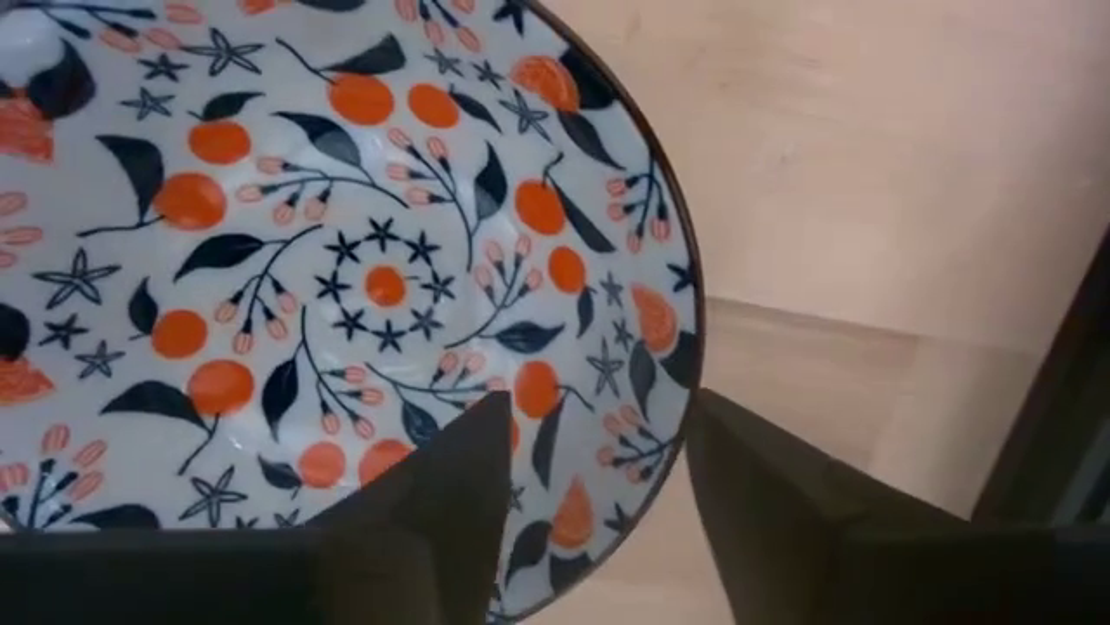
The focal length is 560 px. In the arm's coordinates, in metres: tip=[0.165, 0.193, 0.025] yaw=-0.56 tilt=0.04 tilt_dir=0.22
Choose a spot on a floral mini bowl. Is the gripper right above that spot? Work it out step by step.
Floral mini bowl: at (344, 219)
Spot straight below the gripper: (605, 410)
Offset right in the picture ≈ -0.058 m
Offset up in the picture ≈ 0.031 m
Picture right, in the arm's axes = (cos(yaw), sin(yaw)) = (cos(-0.56), sin(-0.56)) = (0.847, -0.531)
Picture up, in the arm's axes = (-sin(yaw), cos(yaw)) = (0.531, 0.847)
Move = offset right × picture right + offset up × picture up = -0.058 × (0.847, -0.531) + 0.031 × (0.531, 0.847) = (-0.033, 0.057) m
New position = tip + move = (0.165, 0.193) + (-0.033, 0.057) = (0.132, 0.250) m
Distance to move = √((-0.033)² + 0.057²) = 0.066 m
Lined up (within 0.02 m)? 0.066 ≥ 0.02, so no
